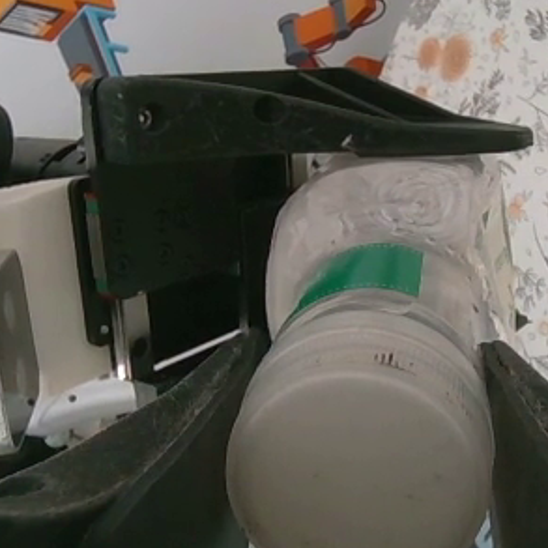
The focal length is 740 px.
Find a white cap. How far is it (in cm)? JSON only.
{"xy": [361, 440], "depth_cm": 10.3}
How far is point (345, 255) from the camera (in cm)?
15.0
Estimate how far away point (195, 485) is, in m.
0.089
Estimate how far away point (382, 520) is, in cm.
10.5
